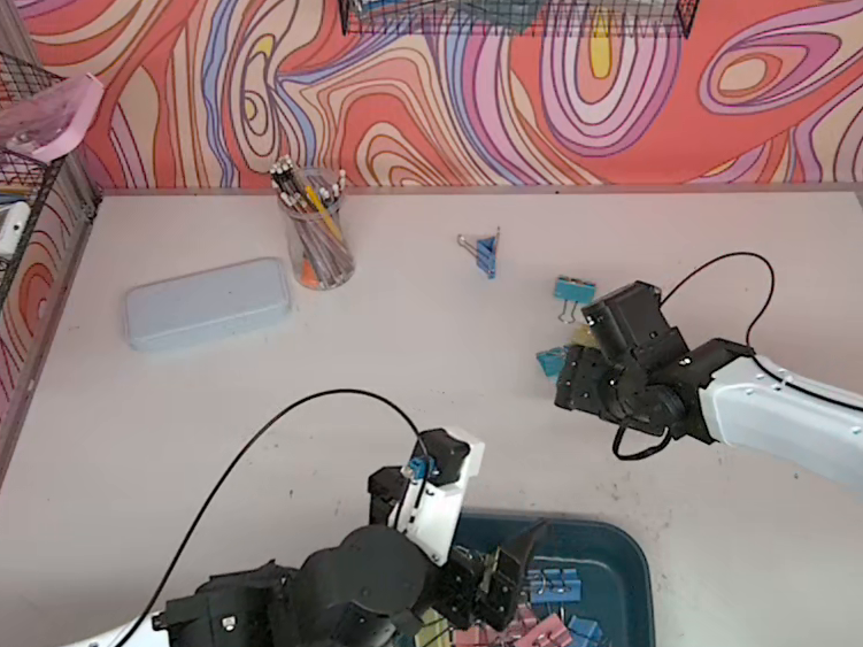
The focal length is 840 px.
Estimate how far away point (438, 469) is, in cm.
57.2
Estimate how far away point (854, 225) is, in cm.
120.1
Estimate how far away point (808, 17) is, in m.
1.06
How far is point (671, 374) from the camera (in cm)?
68.3
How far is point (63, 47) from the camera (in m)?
1.07
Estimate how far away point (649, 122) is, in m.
1.19
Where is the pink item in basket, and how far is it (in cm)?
(46, 123), 78.5 cm
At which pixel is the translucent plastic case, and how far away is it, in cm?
(208, 303), 108.6 cm
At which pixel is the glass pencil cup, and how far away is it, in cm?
(321, 235), 105.4 cm
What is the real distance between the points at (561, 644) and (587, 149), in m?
0.68
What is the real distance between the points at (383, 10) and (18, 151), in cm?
37.0
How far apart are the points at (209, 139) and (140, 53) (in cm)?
15.5
